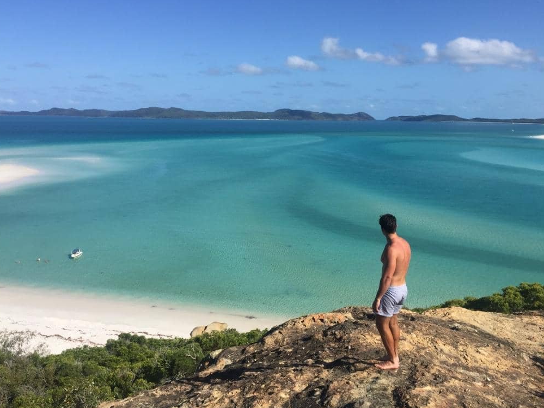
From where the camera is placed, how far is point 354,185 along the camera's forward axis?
40.1 metres

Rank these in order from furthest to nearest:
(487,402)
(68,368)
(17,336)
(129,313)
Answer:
(129,313)
(17,336)
(68,368)
(487,402)

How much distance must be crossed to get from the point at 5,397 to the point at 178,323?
6860 mm

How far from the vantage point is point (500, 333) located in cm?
777

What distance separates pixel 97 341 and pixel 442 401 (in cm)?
1205

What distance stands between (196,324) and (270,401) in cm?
1108

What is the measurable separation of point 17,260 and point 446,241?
2195cm

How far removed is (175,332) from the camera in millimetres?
15049

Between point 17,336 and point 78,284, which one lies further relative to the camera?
point 78,284

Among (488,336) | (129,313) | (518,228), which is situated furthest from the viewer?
(518,228)

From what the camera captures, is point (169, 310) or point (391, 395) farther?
point (169, 310)

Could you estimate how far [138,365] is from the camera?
32.3 feet

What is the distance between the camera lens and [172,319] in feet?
53.2

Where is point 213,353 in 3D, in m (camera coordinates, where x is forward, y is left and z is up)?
(7.62, 1.00, -2.56)

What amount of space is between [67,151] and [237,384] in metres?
67.5

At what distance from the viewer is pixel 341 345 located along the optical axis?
6.37 m

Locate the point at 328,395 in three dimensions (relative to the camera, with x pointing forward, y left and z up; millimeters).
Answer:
(5157, -657, -2225)

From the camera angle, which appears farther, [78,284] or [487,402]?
[78,284]

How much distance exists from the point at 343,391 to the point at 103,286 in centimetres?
1600

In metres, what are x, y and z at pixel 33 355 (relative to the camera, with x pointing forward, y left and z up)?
(12.27, 6.59, -4.20)

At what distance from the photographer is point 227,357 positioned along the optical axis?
22.6 ft

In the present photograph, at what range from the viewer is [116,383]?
8852 millimetres

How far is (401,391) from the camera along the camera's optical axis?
5.09 m
